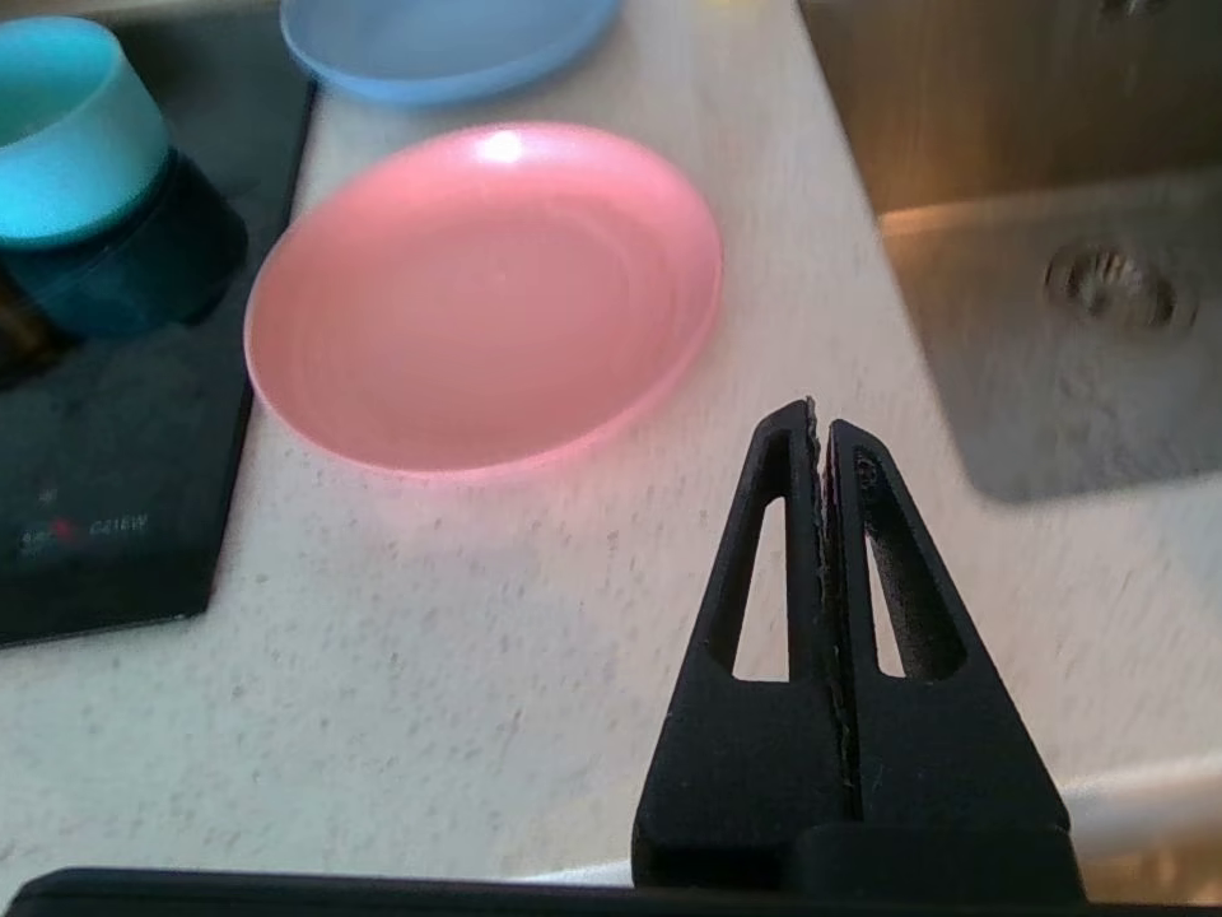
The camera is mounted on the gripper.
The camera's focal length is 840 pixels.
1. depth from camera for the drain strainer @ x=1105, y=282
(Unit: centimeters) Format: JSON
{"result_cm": 65.0}
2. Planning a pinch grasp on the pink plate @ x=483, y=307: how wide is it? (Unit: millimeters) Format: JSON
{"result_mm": 200}
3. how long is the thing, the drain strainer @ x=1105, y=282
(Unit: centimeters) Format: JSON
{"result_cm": 11.3}
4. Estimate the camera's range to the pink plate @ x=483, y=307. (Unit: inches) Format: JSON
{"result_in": 14.9}
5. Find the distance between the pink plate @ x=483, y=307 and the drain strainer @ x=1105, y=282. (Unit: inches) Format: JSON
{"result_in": 19.3}
